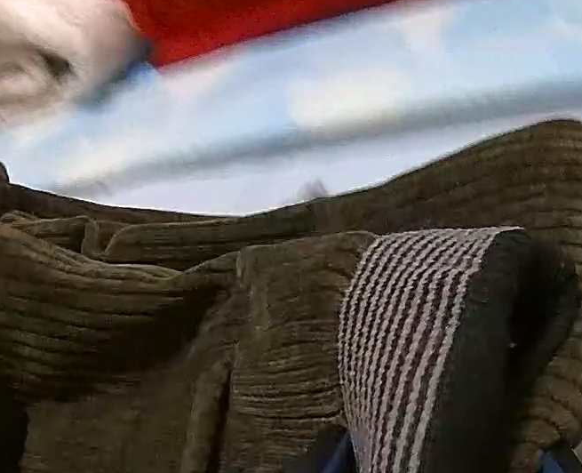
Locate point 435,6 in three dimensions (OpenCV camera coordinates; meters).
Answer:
(0.162, -0.277, 0.749)

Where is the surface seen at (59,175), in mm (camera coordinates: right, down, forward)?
(-286, -76, 780)

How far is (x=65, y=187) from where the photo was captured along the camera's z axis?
74.7cm

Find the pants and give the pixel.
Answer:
(97, 296)

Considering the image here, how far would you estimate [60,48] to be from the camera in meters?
0.911

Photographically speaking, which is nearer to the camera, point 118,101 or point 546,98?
point 546,98

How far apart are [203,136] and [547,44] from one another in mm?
365

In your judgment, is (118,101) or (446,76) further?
(118,101)

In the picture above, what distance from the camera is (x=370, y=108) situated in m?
0.609

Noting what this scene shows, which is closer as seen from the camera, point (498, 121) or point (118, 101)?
point (498, 121)

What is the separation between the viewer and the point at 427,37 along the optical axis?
2.277 feet

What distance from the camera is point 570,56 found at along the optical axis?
1.862ft

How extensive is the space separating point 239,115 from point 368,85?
145 millimetres

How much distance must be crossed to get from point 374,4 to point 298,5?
0.331ft

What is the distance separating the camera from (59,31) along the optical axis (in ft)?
2.953

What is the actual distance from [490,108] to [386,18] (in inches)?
11.11

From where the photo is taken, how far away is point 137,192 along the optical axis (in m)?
0.665

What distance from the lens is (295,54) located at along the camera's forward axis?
79.0 centimetres
